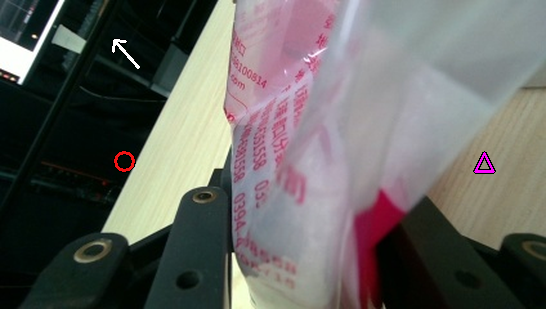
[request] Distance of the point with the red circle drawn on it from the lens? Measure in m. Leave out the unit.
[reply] 1.58
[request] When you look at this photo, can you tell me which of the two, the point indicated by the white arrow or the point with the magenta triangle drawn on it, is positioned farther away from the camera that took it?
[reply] point indicated by the white arrow
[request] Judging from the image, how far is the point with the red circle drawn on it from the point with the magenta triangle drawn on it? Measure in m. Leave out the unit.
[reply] 1.74
